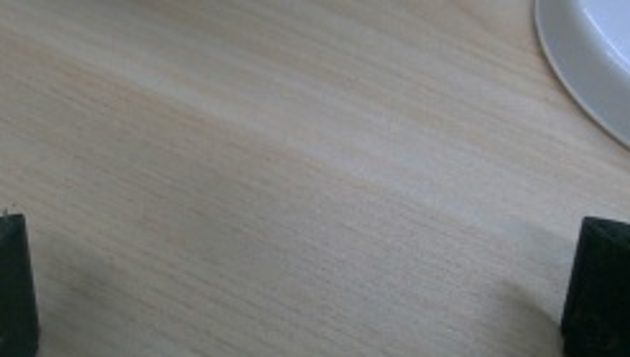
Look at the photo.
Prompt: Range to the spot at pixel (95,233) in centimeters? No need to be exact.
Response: The z-distance from the camera to the spot at pixel (95,233) is 10 cm.

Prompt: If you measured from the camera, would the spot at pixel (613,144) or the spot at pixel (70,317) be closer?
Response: Measured from the camera, the closer of the spot at pixel (613,144) and the spot at pixel (70,317) is the spot at pixel (70,317).

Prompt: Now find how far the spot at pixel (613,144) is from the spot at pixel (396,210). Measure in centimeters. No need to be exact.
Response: Straight-line distance, the spot at pixel (396,210) to the spot at pixel (613,144): 5 cm.

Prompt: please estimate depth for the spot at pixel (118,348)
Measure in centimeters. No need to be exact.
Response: In camera coordinates, the spot at pixel (118,348) has a depth of 9 cm.

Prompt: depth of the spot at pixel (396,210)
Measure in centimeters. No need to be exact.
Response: The spot at pixel (396,210) has a depth from the camera of 11 cm.

